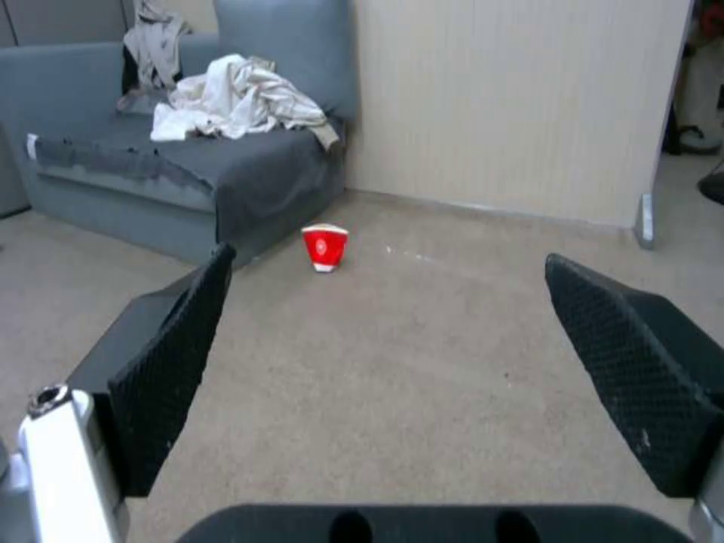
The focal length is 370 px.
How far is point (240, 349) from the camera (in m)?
0.921
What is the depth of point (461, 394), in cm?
76.1
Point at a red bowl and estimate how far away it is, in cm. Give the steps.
Pixel: (325, 240)
Opposite edges: (308, 252), (346, 241)
Apparent span = sqrt((346 - 308)^2 + (252 - 241)^2) = 40 px
Real span: about 12.6 cm
Distance from the camera = focal length * real span / apparent span = 370 * 12.6 / 40 = 116.5 cm
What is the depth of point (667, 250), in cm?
116.2
